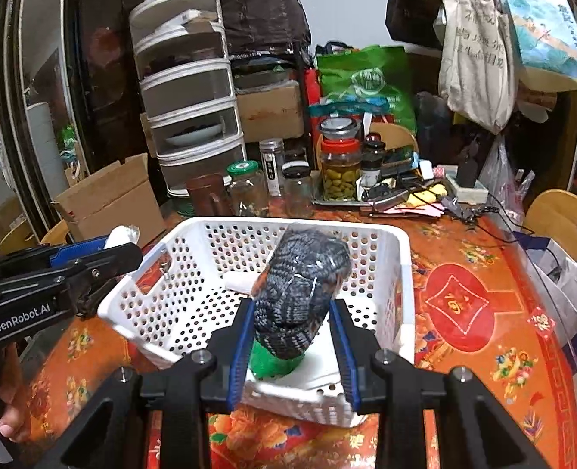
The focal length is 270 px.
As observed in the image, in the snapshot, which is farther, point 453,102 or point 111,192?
point 453,102

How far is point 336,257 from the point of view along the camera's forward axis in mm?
128

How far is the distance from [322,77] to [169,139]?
724mm

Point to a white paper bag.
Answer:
(571, 286)

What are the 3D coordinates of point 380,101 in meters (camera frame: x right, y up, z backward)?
(0.348, 0.508, -0.877)

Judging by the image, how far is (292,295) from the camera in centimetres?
11.3

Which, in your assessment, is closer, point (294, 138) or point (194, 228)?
point (194, 228)

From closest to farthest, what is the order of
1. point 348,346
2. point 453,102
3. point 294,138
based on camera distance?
point 348,346
point 453,102
point 294,138

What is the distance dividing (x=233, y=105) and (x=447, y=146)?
863mm

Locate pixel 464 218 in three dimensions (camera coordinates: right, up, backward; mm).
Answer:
(382, 36, -483)

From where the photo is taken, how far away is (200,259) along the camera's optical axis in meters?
0.40

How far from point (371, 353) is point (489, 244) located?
1.629ft

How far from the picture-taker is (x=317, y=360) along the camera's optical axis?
0.28m

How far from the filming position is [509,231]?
433 mm

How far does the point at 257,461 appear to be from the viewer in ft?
0.64

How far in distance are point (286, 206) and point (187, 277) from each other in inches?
11.34

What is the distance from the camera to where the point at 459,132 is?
86.3cm

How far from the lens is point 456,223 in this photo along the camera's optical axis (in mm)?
485
